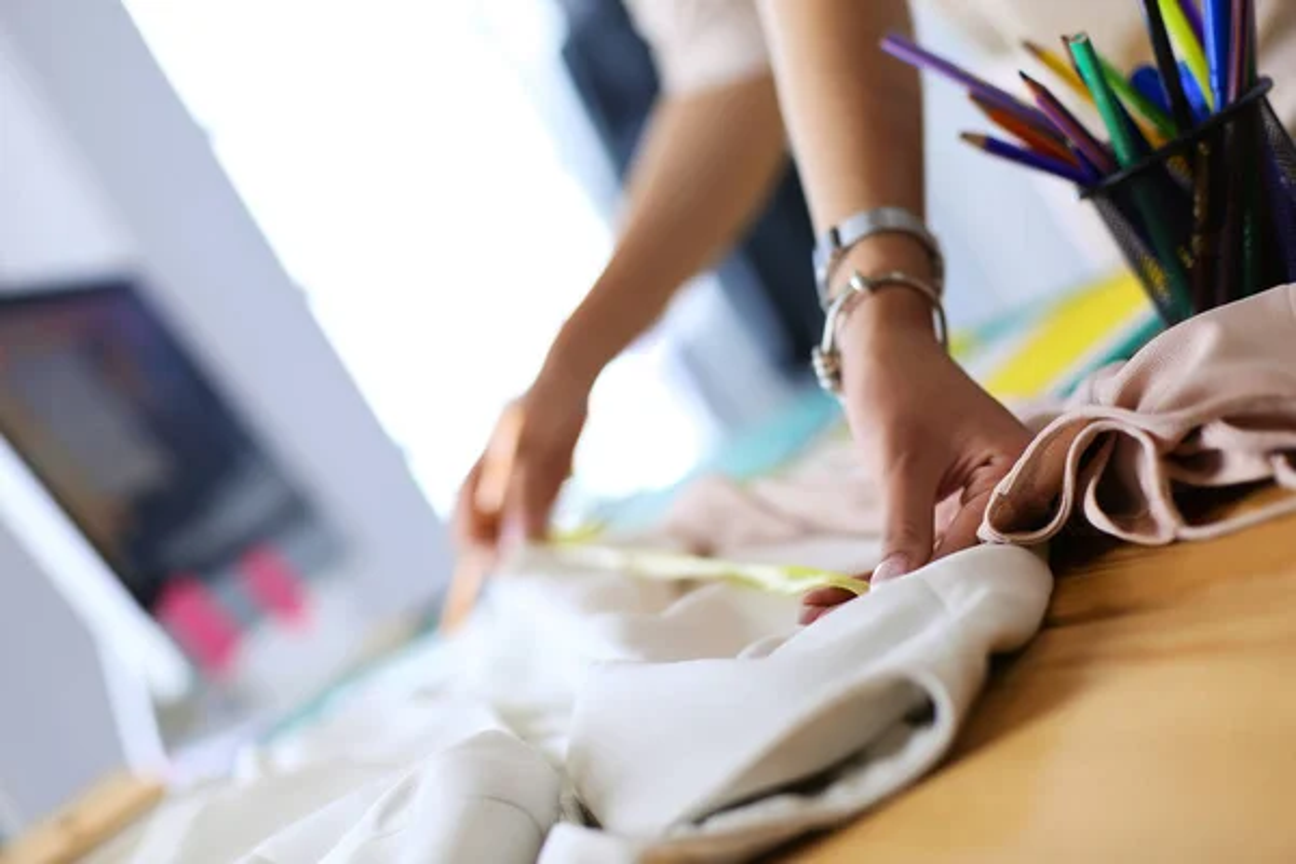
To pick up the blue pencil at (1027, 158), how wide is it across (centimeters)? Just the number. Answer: 0.6
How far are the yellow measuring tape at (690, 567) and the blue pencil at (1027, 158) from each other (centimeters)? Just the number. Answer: 29.2
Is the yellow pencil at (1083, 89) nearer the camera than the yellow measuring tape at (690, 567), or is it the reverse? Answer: yellow pencil
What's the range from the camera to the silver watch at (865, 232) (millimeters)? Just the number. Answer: 863
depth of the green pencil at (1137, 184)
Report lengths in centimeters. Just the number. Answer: 75.4
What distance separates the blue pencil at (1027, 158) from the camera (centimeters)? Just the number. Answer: 78.9
